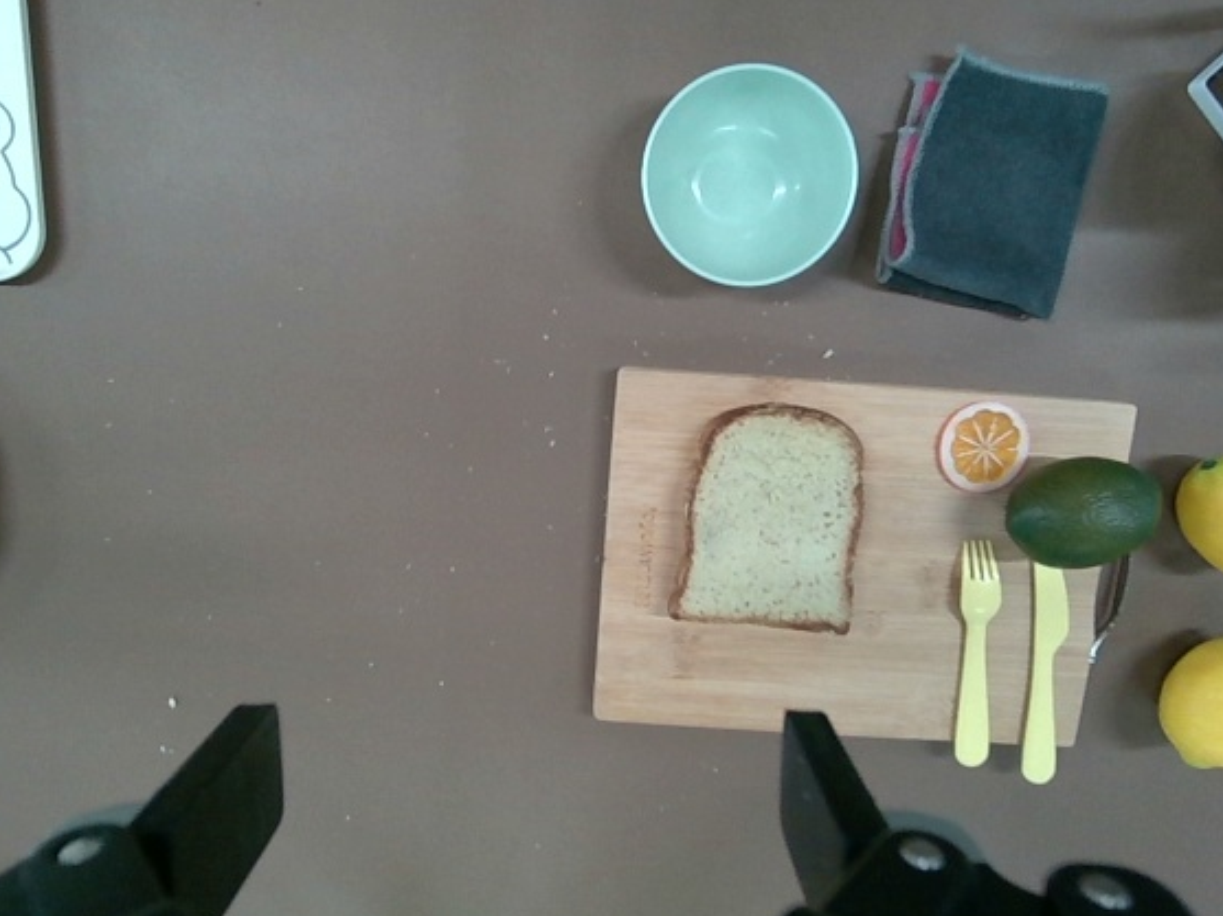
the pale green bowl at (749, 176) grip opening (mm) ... 119
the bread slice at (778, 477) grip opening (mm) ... 109
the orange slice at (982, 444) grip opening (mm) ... 57
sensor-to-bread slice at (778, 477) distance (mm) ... 525
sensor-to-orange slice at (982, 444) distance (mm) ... 534
